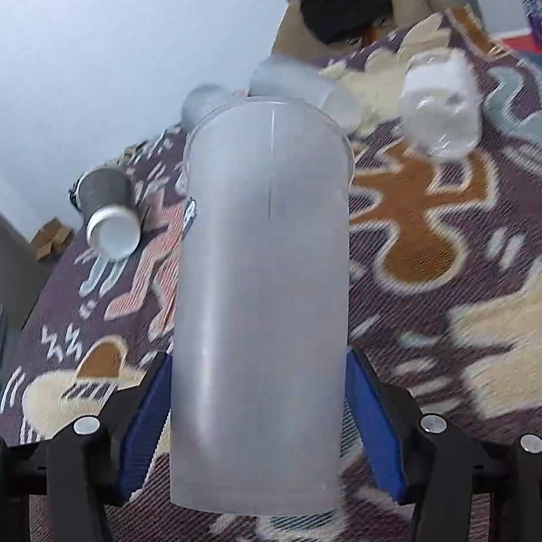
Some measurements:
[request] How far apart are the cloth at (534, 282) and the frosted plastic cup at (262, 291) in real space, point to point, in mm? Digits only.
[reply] 155
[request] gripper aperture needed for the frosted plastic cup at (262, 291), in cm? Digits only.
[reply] 5.9
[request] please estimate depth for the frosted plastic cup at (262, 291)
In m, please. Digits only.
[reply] 0.107
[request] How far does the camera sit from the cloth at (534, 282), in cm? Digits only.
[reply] 15.1
